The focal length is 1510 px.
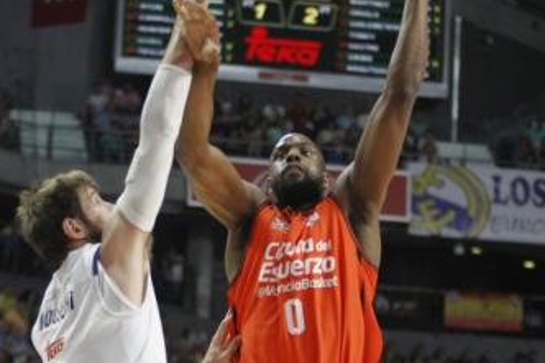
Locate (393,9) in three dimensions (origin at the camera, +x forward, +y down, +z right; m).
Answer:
(25.51, -2.88, 2.02)

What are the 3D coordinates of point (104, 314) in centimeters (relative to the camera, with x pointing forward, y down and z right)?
(478, 42, -54)

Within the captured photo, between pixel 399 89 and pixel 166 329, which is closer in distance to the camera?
pixel 399 89

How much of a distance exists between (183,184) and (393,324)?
6.25 m

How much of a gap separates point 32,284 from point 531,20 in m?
14.2

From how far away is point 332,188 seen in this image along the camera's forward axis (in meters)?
6.45

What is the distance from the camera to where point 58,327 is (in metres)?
4.95

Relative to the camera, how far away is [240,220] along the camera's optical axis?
20.9 ft

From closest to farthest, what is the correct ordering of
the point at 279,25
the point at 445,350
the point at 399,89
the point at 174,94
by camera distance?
the point at 174,94
the point at 399,89
the point at 279,25
the point at 445,350

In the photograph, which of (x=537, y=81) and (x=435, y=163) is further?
(x=537, y=81)

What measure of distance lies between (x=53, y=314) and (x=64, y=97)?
2513 centimetres

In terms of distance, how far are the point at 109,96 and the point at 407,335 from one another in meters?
8.15

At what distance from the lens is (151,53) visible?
2534 centimetres

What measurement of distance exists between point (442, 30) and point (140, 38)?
5.12m

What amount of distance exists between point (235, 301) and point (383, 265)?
85.9 feet

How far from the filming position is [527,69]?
114 feet

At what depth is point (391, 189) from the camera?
27.1m

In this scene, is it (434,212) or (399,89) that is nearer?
(399,89)

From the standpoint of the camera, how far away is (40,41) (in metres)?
30.6

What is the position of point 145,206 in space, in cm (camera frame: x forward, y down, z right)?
(464, 8, -39)

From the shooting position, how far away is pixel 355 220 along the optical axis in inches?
249

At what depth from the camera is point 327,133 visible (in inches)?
1097

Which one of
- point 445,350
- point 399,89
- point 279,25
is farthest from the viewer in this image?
point 445,350
